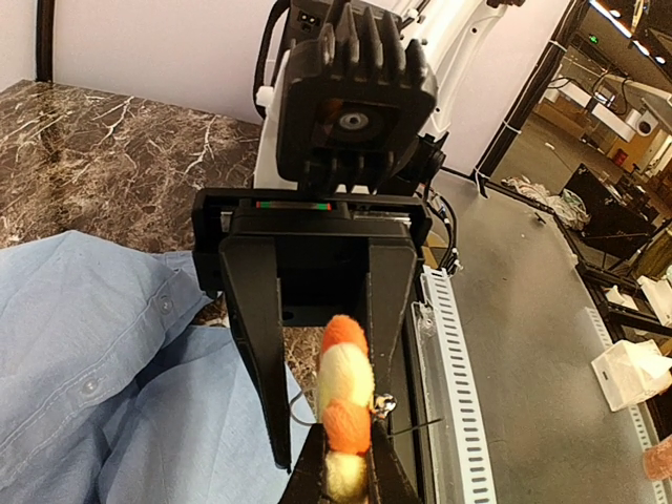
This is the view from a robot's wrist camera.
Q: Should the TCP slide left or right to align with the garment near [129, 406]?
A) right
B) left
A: B)
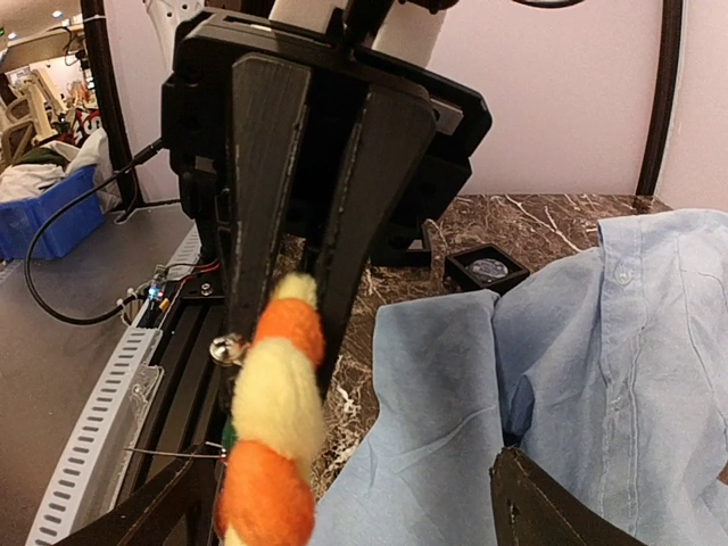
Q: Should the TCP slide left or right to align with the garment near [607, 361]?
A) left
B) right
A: B)
